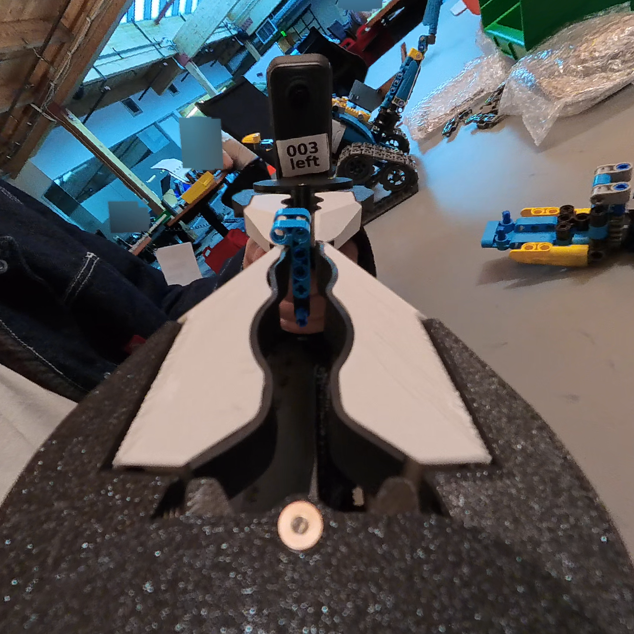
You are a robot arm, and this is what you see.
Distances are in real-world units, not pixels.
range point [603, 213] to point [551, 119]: 17 cm
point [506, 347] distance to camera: 22 cm
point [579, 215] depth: 21 cm
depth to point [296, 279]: 15 cm
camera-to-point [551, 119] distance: 30 cm
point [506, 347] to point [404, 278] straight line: 13 cm
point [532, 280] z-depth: 24 cm
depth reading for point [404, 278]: 33 cm
